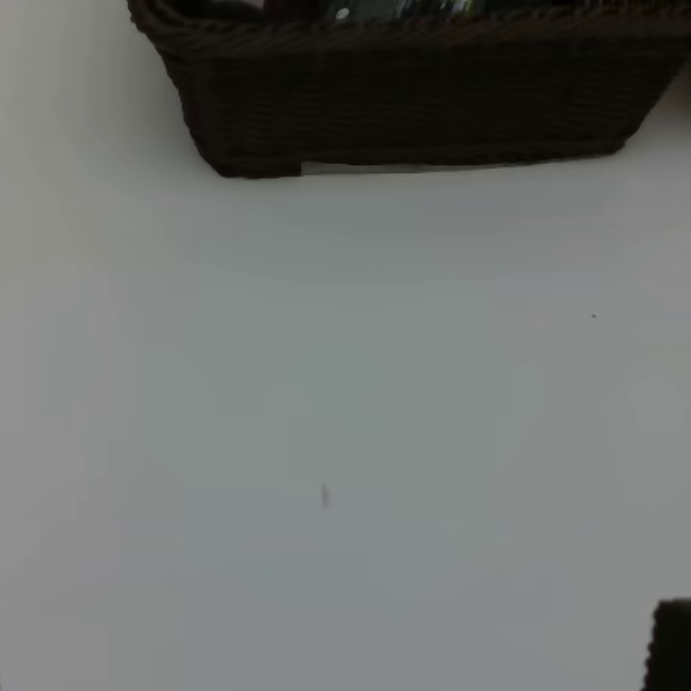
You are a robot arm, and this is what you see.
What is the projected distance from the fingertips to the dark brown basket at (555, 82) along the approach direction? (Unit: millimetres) Approximately 420 millimetres.
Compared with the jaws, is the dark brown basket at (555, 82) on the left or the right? Right, I think.
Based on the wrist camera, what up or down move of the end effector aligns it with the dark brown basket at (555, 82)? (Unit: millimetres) Just 24 millimetres up.
